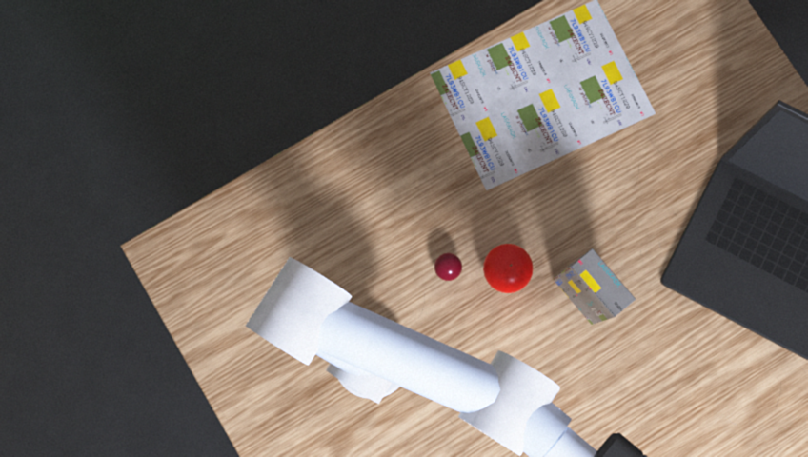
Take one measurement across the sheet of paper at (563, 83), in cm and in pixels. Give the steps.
True size: about 29.5 cm
Edges: (458, 131), (625, 55)
Apparent size = sqrt((625 - 458)^2 + (131 - 55)^2) = 183 px
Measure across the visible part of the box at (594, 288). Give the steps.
True size: about 9.3 cm
Edges: (572, 262), (616, 315)
Apparent size = sqrt((616 - 572)^2 + (315 - 262)^2) = 69 px
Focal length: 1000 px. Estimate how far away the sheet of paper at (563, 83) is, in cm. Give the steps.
Depth = focal length * true size / apparent size = 1000 * 29.5 / 183 = 161.2 cm
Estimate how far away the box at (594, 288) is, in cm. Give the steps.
Depth = focal length * true size / apparent size = 1000 * 9.3 / 69 = 134.8 cm
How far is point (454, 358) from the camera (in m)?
1.190
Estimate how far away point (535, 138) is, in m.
1.580
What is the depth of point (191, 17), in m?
2.429
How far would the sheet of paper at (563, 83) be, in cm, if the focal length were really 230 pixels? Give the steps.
Depth = focal length * true size / apparent size = 230 * 29.5 / 183 = 37.1 cm
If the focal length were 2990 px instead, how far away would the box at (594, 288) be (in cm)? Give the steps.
Depth = focal length * true size / apparent size = 2990 * 9.3 / 69 = 403.0 cm
